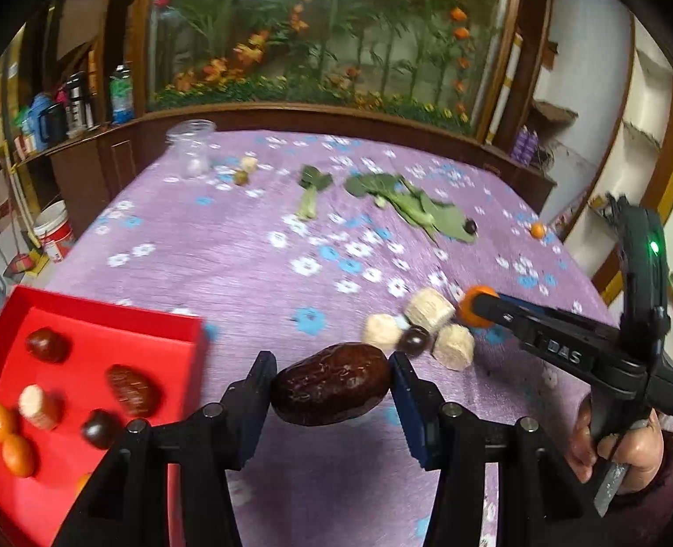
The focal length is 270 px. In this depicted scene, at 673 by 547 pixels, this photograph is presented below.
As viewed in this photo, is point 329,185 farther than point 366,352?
Yes

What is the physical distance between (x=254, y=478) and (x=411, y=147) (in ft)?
4.655

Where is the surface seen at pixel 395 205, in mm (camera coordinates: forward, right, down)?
(379, 85, -99)

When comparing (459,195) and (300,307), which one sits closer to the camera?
(300,307)

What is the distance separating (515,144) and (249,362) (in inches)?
66.39

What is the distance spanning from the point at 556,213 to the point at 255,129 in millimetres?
1791

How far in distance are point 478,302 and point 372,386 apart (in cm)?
13.2

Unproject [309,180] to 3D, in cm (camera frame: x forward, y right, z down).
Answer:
(38.3, -3.9, -13.9)

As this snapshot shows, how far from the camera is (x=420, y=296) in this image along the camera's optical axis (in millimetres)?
216

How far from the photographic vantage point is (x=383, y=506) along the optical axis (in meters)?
0.119

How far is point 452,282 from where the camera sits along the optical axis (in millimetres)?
280

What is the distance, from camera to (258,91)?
3.342 feet

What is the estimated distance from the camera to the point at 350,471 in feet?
0.445

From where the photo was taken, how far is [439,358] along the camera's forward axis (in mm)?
202

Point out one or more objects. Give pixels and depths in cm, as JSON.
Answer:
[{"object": "big brown date", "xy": [331, 383], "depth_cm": 9.7}, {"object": "purple cloth", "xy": [245, 264], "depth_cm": 25.3}, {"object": "red tray", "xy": [113, 337], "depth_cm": 15.9}]

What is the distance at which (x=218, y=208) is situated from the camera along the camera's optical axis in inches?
12.51

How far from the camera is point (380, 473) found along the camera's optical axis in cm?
13.6
